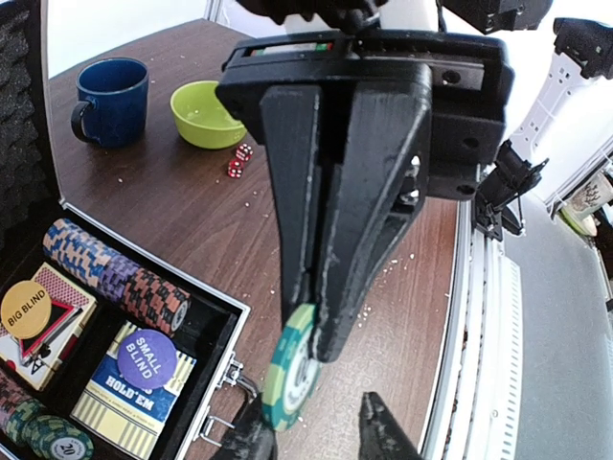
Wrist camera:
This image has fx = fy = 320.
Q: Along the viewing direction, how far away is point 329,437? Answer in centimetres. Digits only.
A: 24.5
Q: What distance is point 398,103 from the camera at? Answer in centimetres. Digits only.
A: 7.7
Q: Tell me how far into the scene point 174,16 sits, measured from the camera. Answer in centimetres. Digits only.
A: 56.7
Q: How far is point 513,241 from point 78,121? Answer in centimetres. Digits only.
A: 68.5
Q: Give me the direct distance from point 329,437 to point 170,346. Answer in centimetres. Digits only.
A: 15.6
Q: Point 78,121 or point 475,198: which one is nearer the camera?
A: point 78,121
